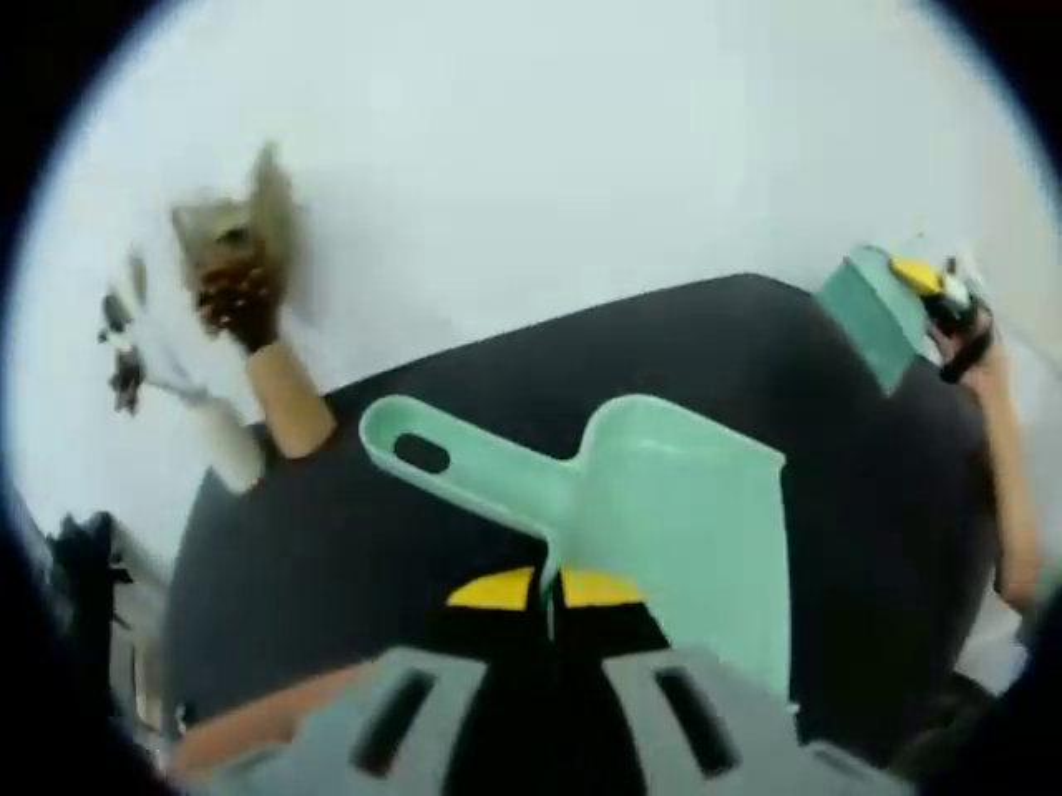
Input: To pick up the green handle, how wide is it across, in cm? Answer in JSON.
Output: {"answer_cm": 2.7}
Input: Which is the closer of the two, the mint-green dustpan or the tan vase at (301, 422)? Answer in JSON.
Output: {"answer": "mint-green dustpan"}
Input: Checking: how far is the green handle from my camera right now, in cm? Answer in JSON.
Output: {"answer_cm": 11.7}
